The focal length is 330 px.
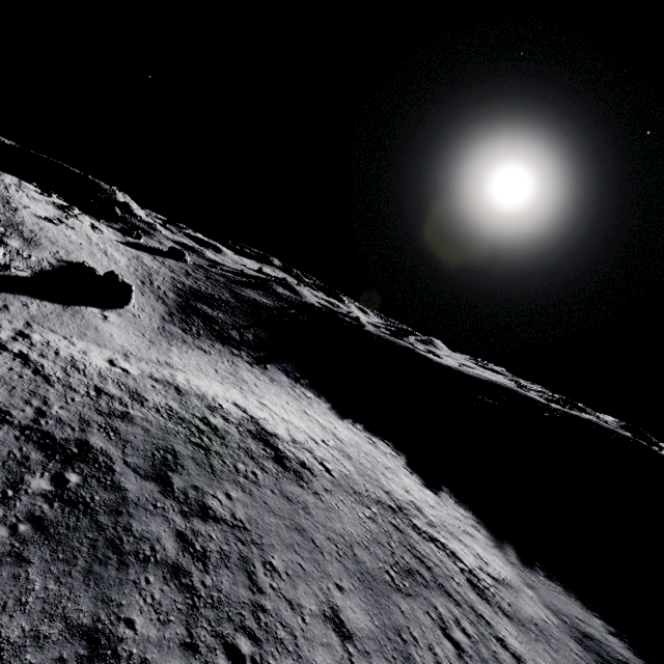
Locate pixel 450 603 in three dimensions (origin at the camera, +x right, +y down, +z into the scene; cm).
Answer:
(505, 1152, 1410)

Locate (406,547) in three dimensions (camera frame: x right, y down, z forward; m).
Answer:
(3.60, 10.46, 16.12)

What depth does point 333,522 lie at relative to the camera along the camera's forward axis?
601 inches

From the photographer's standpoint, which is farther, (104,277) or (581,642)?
(104,277)

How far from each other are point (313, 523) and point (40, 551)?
9.35 metres

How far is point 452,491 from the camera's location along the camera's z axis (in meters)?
25.5

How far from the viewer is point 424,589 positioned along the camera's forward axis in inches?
555

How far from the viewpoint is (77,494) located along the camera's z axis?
11047mm

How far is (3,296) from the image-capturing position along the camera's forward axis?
21406mm

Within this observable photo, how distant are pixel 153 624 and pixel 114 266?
1414 inches

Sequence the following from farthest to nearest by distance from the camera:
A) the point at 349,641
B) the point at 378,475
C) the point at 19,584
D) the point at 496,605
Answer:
the point at 378,475
the point at 496,605
the point at 349,641
the point at 19,584

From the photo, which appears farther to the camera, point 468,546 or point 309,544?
point 468,546

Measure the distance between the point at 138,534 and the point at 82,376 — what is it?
10870 mm

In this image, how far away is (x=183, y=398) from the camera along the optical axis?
65.8ft

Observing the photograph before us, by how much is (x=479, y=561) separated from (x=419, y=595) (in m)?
6.55

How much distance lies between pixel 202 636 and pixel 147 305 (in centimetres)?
3014

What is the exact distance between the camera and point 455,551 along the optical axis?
17922mm

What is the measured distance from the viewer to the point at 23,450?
11.7m

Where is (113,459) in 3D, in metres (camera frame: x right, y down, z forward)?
(-8.62, 5.02, 13.10)

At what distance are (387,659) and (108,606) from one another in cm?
845

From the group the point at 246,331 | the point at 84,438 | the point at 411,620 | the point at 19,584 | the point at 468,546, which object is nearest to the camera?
the point at 19,584

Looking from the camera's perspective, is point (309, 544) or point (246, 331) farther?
point (246, 331)

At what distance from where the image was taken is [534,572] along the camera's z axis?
1980 cm
